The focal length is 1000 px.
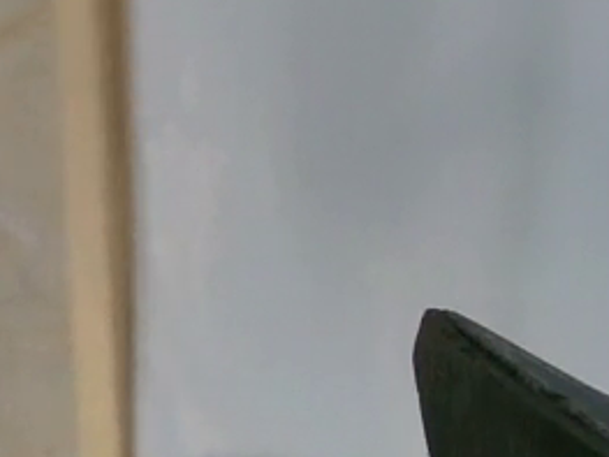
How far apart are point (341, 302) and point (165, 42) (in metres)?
0.092

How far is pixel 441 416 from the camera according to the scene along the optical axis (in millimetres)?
145

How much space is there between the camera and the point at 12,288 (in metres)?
0.330

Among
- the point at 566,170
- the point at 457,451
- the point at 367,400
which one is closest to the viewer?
the point at 457,451

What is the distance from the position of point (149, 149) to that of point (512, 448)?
8.02 inches

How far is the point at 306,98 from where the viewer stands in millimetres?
285

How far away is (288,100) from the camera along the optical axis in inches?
11.29

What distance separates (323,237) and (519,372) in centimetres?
17.0

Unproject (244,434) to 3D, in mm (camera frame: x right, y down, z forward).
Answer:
(-19, 62, 306)

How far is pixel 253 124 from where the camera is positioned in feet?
0.956

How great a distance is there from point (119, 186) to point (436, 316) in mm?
177

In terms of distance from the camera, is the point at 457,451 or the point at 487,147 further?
the point at 487,147

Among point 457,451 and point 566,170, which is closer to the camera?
point 457,451

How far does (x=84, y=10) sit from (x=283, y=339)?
115mm

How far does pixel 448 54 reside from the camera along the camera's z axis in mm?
271

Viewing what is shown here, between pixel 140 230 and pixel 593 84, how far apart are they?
136mm

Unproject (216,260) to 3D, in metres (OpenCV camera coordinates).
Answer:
(-0.027, 0.010, 0.302)

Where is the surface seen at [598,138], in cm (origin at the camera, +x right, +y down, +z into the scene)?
(7.2, -2.3, 26.4)

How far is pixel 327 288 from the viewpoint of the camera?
0.291 meters

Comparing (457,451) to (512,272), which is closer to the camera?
(457,451)

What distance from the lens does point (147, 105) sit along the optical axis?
0.301 meters

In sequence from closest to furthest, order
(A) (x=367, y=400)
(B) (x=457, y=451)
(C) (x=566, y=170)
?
1. (B) (x=457, y=451)
2. (C) (x=566, y=170)
3. (A) (x=367, y=400)

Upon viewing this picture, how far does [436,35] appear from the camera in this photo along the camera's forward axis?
271 millimetres
